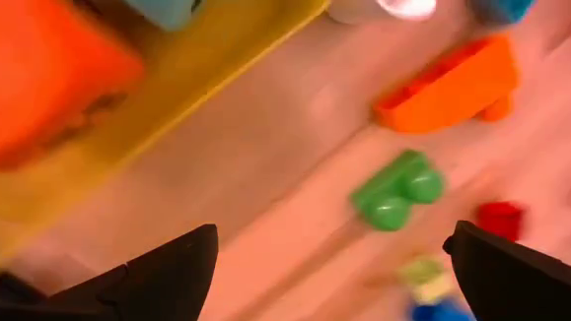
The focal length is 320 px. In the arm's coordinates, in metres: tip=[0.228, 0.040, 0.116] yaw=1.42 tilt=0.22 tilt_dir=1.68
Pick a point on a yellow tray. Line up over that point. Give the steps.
Yellow tray: at (192, 80)
Where the gripper would land: (280, 155)
Offset right in the picture ≈ -0.055 m
Offset up in the picture ≈ 0.052 m
Picture right, in the arm's axes = (cos(yaw), sin(yaw)) = (cos(1.42), sin(1.42)) = (0.150, 0.989)
Picture up, in the arm's axes = (-sin(yaw), cos(yaw)) = (-0.989, 0.150)
Move = offset right × picture right + offset up × picture up = -0.055 × (0.150, 0.989) + 0.052 × (-0.989, 0.150) = (-0.060, -0.047) m
Target = tip + move = (0.228, 0.040) + (-0.060, -0.047) = (0.168, -0.007) m
Distance to move = √((-0.060)² + (-0.047)²) = 0.076 m
Lined up before the move (within 0.02 m)? 0.076 ≥ 0.02, so no
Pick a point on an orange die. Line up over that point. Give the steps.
Orange die: at (45, 73)
Where the gripper would land: (280, 155)
Offset right in the picture ≈ -0.098 m
Offset up in the picture ≈ 0.055 m
Picture right, in the arm's axes = (cos(yaw), sin(yaw)) = (cos(1.42), sin(1.42)) = (0.150, 0.989)
Picture up, in the arm's axes = (-sin(yaw), cos(yaw)) = (-0.989, 0.150)
Move = offset right × picture right + offset up × picture up = -0.098 × (0.150, 0.989) + 0.055 × (-0.989, 0.150) = (-0.069, -0.089) m
Target = tip + move = (0.228, 0.040) + (-0.069, -0.089) = (0.159, -0.049) m
Distance to move = √((-0.069)² + (-0.089)²) = 0.113 m
Lined up before the move (within 0.02 m)? 0.113 ≥ 0.02, so no
